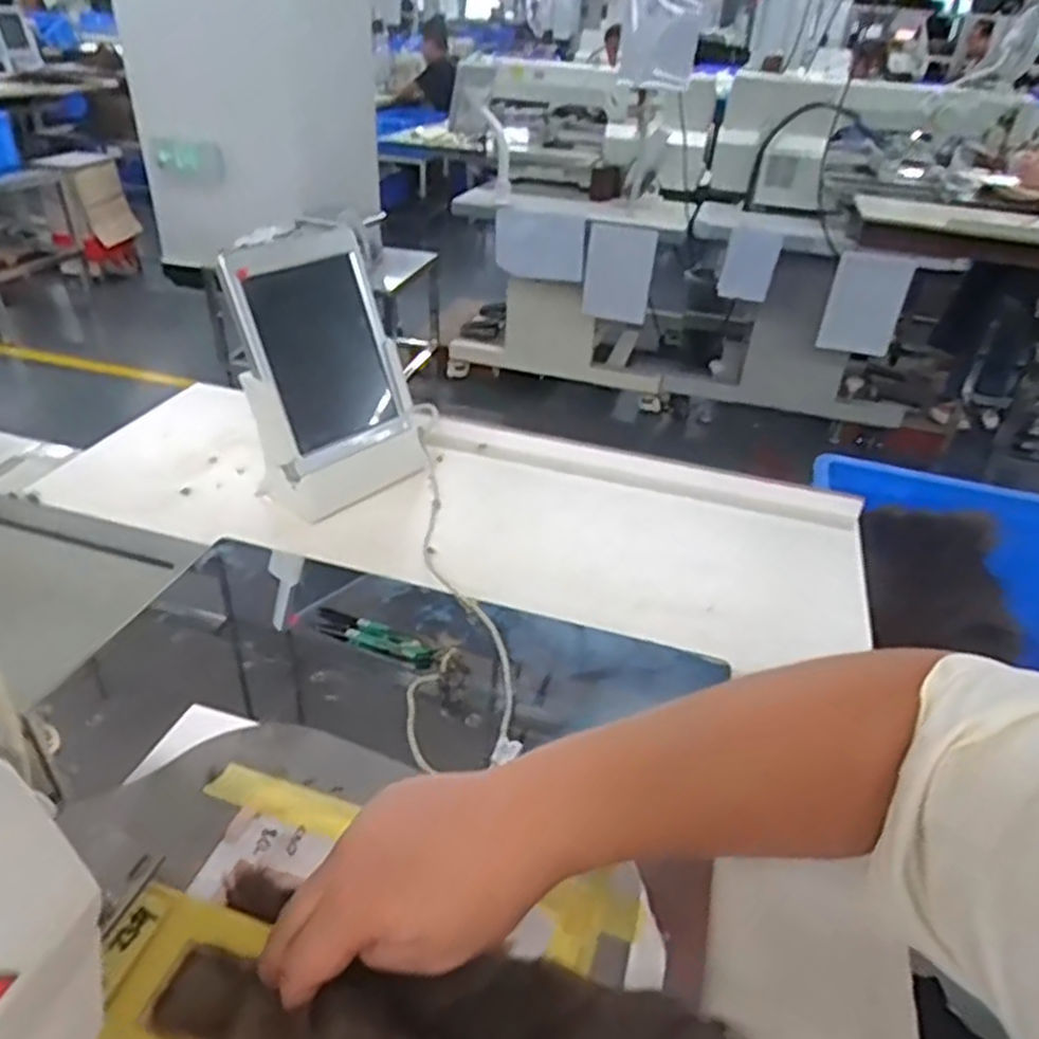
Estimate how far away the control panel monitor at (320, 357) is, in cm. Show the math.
Endpoints: (286, 231), (351, 506)
Real span ≈ 28.0 cm
Span in the image = √((351 - 286)² + (506 - 231)²) = 283 px
Focal length ≈ 760 px
Distance from the camera = focal length × real span / span in the image = 760 × 28.0 / 283 = 75.2 cm
